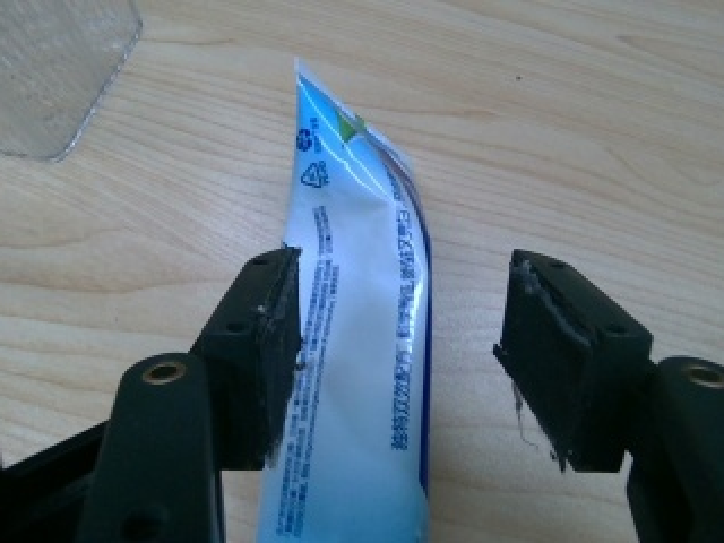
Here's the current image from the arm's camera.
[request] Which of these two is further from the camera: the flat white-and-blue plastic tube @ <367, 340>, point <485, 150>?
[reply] point <485, 150>
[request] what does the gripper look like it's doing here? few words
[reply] Lining up to grasp the blue-and-white packaging
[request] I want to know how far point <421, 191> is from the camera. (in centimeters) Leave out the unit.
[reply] 17.6
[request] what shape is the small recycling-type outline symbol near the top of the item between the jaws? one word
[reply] Triangle
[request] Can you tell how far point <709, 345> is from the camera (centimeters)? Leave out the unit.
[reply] 15.3
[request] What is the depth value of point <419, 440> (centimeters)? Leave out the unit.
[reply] 10.8
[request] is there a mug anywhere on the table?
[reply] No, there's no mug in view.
